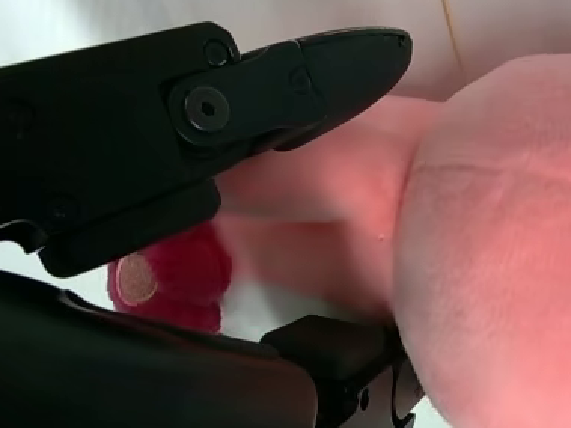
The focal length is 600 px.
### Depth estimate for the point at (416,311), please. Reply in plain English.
It's 0.107 m away.

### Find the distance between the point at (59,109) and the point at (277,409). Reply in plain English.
My estimate is 0.046 m.

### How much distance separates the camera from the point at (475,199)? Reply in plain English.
Roughly 0.102 m from the viewpoint.

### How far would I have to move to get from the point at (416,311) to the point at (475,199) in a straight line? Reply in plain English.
Straight line: 0.023 m.

